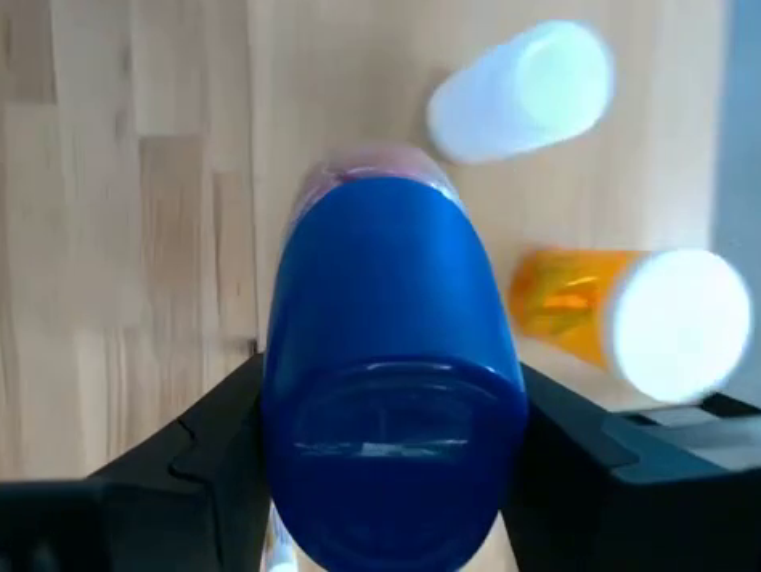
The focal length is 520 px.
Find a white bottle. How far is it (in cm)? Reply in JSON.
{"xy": [517, 93], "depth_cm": 14.2}
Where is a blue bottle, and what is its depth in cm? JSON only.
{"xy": [390, 371], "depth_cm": 7.1}
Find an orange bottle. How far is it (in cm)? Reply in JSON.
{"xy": [631, 323], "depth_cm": 14.6}
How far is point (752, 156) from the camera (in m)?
1.205
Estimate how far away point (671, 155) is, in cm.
21.7
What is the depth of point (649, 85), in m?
0.211
